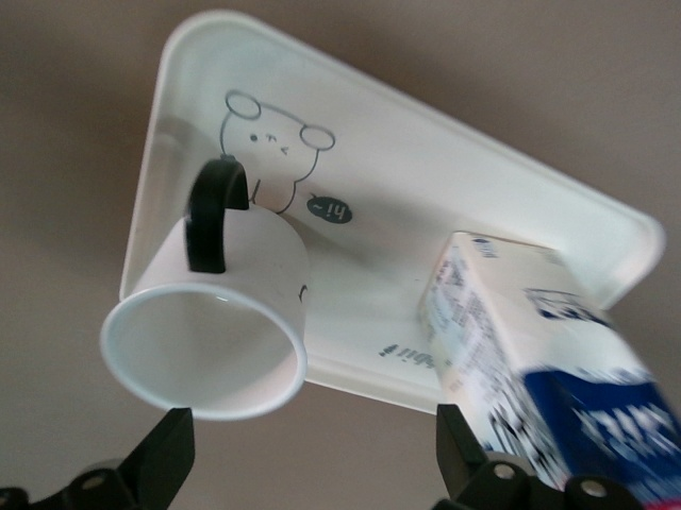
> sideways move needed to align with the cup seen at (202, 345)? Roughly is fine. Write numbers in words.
Three inches to the left
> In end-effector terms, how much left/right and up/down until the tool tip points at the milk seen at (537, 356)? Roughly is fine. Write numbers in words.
Four inches to the right, one inch up
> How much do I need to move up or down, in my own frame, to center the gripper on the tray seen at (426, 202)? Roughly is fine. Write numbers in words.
Three inches up
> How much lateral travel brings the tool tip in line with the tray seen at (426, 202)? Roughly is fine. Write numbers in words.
Two inches to the right
